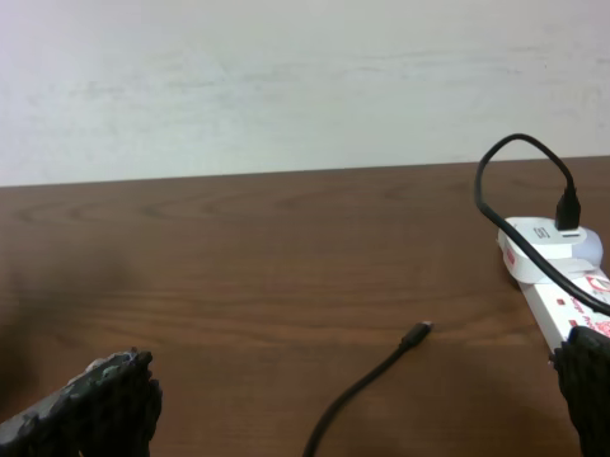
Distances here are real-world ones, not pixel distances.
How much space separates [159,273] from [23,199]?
36.4 cm

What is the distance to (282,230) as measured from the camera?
1.569 ft

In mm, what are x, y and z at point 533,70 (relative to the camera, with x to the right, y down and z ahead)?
(296, -205, 506)

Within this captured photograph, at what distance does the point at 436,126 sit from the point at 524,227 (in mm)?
282

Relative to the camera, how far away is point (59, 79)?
614mm

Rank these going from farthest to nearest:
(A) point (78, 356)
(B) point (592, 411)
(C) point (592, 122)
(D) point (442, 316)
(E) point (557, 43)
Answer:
1. (C) point (592, 122)
2. (E) point (557, 43)
3. (A) point (78, 356)
4. (D) point (442, 316)
5. (B) point (592, 411)

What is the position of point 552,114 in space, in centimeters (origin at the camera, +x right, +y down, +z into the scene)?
(33.6, -15.5, 52.9)

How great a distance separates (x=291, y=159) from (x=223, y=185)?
10.7 cm

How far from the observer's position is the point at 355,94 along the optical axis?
1.827 ft

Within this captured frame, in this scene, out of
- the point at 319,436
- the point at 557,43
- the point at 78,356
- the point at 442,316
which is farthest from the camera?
the point at 557,43

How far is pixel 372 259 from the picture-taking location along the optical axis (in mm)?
407

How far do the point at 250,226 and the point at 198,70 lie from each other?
24.1 centimetres

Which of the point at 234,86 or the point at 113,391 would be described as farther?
the point at 234,86

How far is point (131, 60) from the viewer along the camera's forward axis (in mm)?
583

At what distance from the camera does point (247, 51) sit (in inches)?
21.68

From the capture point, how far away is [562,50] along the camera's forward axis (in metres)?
0.489

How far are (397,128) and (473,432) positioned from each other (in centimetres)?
42.4

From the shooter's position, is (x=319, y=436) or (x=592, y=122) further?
(x=592, y=122)

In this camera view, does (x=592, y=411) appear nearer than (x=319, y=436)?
Yes

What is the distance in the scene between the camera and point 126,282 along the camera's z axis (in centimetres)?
43.1

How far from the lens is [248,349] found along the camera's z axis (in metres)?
0.329

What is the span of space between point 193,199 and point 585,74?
0.544 meters

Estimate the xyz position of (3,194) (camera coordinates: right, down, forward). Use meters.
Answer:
(-0.472, -0.053, 0.685)
